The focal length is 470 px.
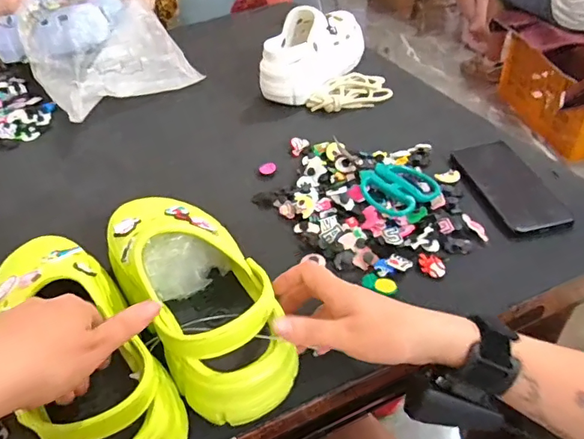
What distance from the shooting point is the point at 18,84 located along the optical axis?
93.4 cm

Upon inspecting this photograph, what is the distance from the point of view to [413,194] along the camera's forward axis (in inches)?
20.83

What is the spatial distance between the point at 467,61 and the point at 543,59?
0.690 meters

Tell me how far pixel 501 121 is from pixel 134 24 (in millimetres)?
1769

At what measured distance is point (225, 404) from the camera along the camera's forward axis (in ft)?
1.156

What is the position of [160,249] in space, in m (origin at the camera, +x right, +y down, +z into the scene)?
(-0.111, 0.025, 0.397)

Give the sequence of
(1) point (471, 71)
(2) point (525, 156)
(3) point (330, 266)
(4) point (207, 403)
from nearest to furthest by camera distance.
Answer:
(4) point (207, 403)
(3) point (330, 266)
(2) point (525, 156)
(1) point (471, 71)

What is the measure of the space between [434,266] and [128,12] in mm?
778

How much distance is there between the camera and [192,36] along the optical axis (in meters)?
1.091

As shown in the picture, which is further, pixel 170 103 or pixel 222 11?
pixel 222 11

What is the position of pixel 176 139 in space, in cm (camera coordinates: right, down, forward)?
(-18.4, -12.8, 75.2)

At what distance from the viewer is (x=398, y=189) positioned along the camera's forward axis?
1.782 feet

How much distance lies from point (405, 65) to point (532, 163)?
94.5 centimetres

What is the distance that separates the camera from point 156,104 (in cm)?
86.2

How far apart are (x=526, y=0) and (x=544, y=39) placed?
0.717ft

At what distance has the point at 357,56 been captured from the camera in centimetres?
85.8

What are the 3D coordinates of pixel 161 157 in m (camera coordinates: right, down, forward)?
(-0.199, -0.095, 0.715)

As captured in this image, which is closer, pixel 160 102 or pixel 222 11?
pixel 160 102

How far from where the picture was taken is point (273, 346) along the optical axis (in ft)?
1.189

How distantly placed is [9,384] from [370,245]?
360mm

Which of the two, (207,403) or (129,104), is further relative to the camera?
(129,104)

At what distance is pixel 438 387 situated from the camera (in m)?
0.358

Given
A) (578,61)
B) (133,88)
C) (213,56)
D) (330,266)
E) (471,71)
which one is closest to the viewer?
(330,266)
